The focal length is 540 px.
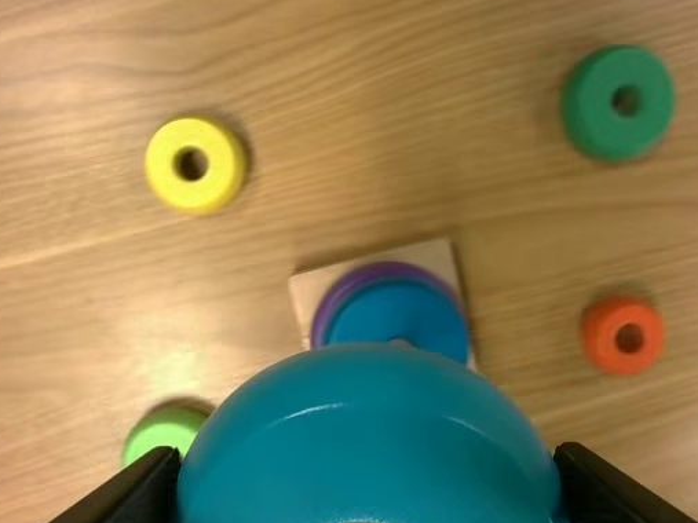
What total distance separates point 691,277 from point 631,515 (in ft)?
0.95

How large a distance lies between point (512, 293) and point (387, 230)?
79 millimetres

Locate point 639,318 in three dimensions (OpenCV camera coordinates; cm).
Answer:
(15.5, 3.1, 28.2)

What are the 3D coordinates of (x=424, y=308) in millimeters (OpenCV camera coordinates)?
(33, 21, 235)

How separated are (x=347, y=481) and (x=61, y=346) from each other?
26.3 centimetres

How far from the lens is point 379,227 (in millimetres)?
291

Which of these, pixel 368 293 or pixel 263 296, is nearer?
pixel 368 293

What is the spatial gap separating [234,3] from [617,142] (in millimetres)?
207

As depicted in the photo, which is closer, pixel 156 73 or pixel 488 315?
pixel 156 73

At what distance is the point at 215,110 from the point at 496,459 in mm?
248

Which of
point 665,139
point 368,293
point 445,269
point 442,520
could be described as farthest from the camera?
point 665,139

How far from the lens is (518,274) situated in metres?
0.30

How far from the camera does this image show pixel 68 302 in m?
0.29

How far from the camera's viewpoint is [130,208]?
0.930 ft

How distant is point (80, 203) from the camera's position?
282 mm

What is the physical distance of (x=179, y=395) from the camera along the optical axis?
11.58 inches

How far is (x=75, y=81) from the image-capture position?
0.905 feet

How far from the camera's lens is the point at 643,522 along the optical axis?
2.39 inches

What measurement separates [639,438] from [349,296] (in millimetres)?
207

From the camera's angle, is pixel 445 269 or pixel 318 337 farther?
pixel 445 269

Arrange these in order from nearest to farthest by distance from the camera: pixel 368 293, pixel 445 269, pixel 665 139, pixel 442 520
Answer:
pixel 442 520 < pixel 368 293 < pixel 445 269 < pixel 665 139

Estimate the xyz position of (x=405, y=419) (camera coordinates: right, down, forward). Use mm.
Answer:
(8, 22, 75)

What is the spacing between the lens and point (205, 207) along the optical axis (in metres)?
0.27
